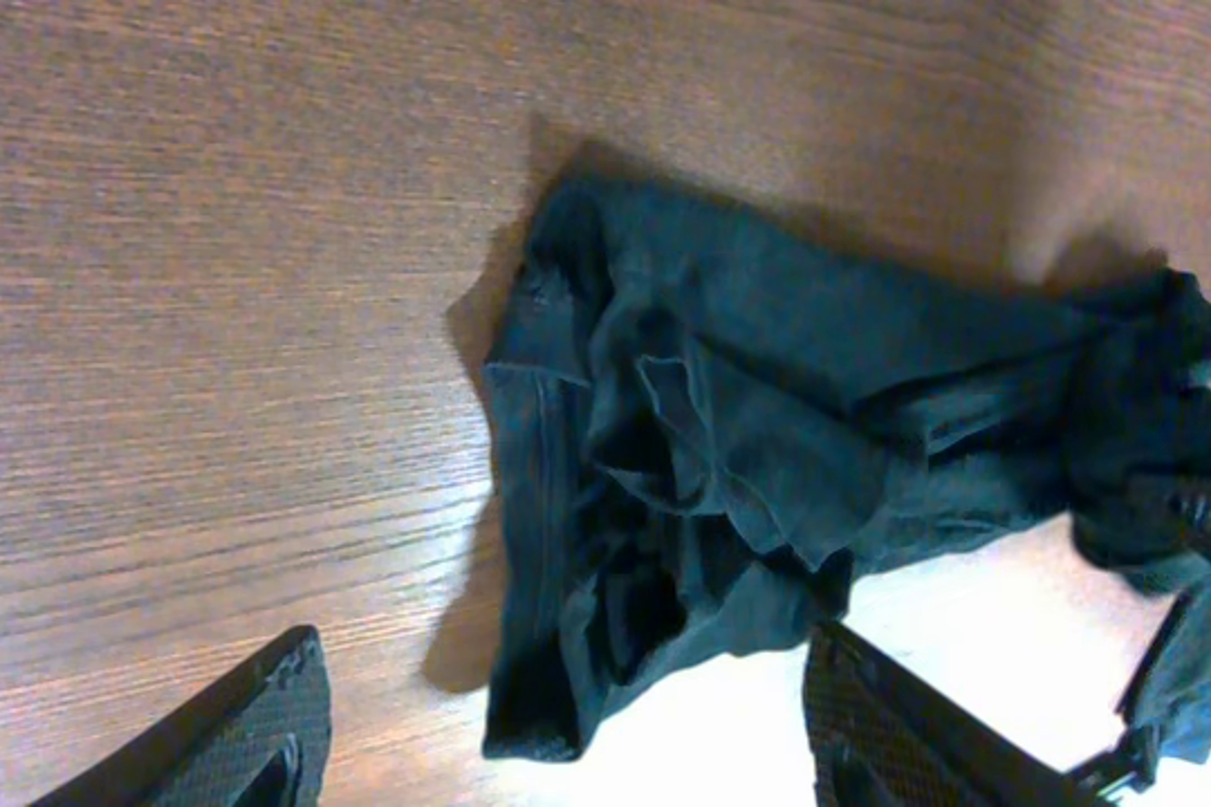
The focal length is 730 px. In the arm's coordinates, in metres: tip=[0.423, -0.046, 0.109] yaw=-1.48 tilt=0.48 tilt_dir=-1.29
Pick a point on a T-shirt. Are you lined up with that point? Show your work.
T-shirt: pixel (752, 427)
Where the gripper would land: (365, 383)
Error right in the picture: about 0.112 m
Error up in the picture: about -0.022 m
Picture right, in the arm's axes = (cos(yaw), sin(yaw)) = (cos(-1.48), sin(-1.48)) = (0.091, -0.996)
Picture up, in the arm's axes = (-sin(yaw), cos(yaw)) = (0.996, 0.091)
Move = error right * picture right + error up * picture up = 0.112 * (0.091, -0.996) + (-0.022) * (0.996, 0.091) = (-0.012, -0.114) m
Target = tip + move = (0.423, -0.046) + (-0.012, -0.114) = (0.411, -0.160) m
Length of the move = sqrt((-0.012)^2 + (-0.114)^2) = 0.115 m
Lined up (within 0.02 m)? 0.115 >= 0.02, so no
